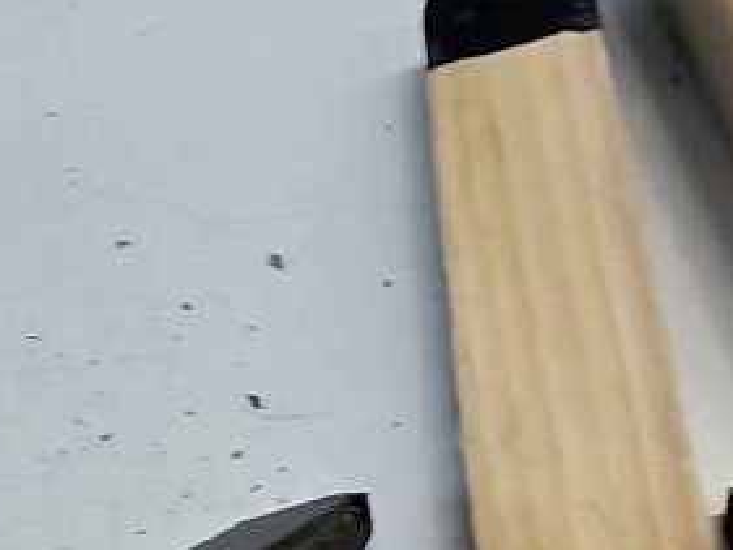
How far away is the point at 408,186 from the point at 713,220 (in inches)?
1.87

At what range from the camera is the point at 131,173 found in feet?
0.48

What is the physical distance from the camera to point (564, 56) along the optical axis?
123 mm

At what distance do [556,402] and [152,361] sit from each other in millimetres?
64

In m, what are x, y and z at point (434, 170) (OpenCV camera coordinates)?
(0.010, -0.015, 0.122)

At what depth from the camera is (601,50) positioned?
121mm

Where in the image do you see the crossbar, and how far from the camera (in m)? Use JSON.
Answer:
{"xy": [567, 413], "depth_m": 0.089}

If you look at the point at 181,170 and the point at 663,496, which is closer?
the point at 663,496

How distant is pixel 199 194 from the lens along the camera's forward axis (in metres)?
0.14

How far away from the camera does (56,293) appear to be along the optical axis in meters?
0.14

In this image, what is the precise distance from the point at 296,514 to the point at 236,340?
0.04 meters

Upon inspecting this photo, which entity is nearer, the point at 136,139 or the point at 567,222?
the point at 567,222

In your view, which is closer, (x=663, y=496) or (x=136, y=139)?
(x=663, y=496)

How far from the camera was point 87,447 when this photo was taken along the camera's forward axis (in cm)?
12.0

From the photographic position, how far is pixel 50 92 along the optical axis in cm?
16.4

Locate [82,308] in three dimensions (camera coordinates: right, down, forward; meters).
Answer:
(-0.043, 0.006, 0.134)

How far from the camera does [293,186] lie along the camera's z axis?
13.6 cm

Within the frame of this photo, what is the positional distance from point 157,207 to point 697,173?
0.279 ft
